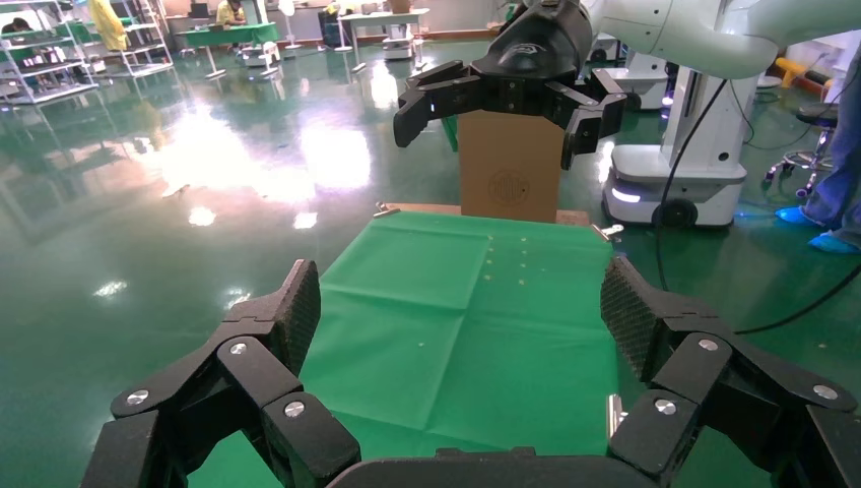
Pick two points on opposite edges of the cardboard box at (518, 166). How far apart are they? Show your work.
Real span: about 37.2 cm
Edges: (459, 162), (561, 170)
Span in the image = sqrt((561 - 459)^2 + (170 - 162)^2) = 102 px
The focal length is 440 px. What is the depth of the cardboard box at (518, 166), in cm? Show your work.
Depth = focal length * real span / span in the image = 440 * 37.2 / 102 = 160.5 cm
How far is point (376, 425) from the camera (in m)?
0.63
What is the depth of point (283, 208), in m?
2.61
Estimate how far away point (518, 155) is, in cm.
160.5
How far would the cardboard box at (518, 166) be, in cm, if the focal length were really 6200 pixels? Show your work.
Depth = focal length * real span / span in the image = 6200 * 37.2 / 102 = 2261.2 cm
